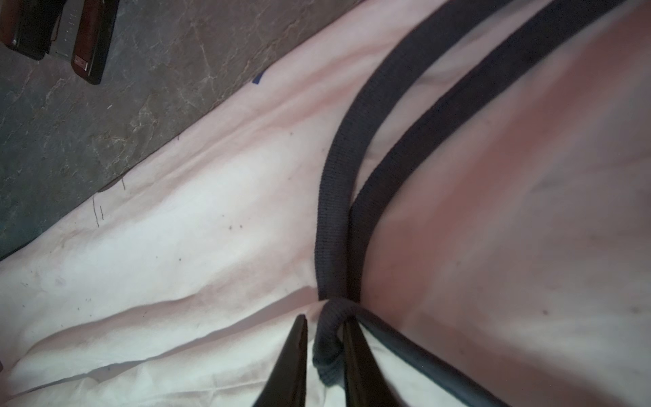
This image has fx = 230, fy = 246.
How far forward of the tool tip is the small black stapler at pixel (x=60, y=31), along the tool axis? 5.4 inches
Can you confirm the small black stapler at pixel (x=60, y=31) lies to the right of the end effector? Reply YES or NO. NO
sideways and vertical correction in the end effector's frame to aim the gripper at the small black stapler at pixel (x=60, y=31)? 7.3 inches left; 4.5 inches up
